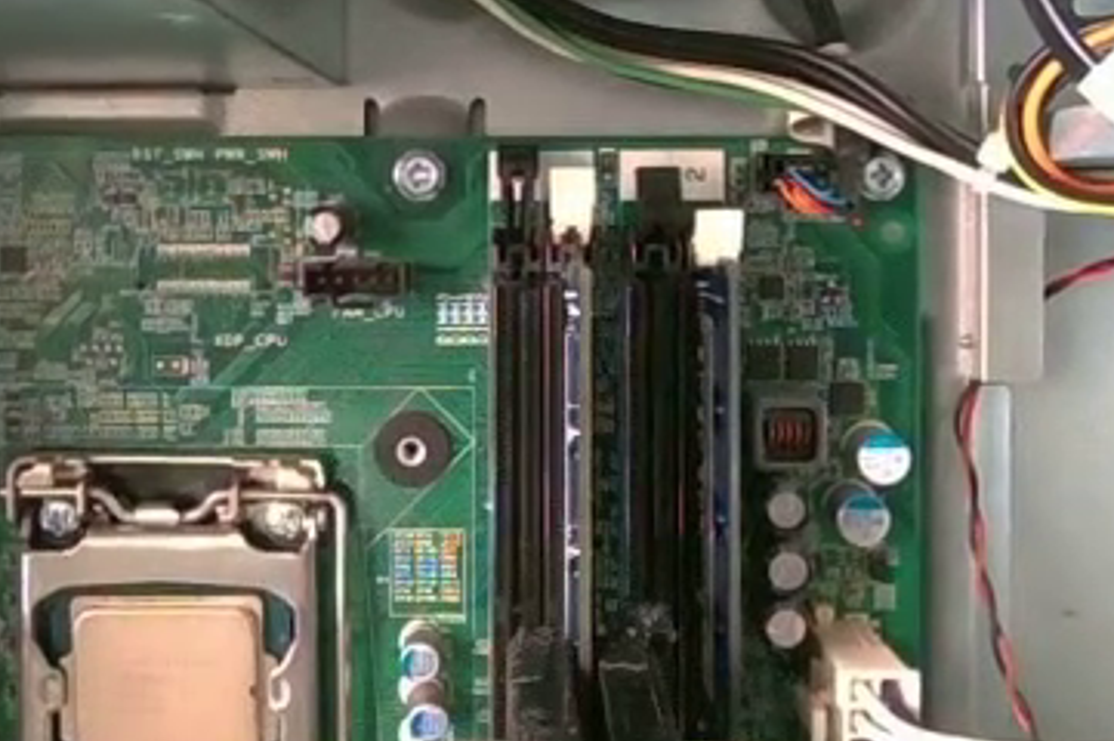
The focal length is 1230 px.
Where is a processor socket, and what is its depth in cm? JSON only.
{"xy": [165, 683], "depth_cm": 18.8}
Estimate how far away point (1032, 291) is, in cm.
19.7
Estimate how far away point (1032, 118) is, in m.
0.168
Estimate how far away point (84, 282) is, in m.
0.194
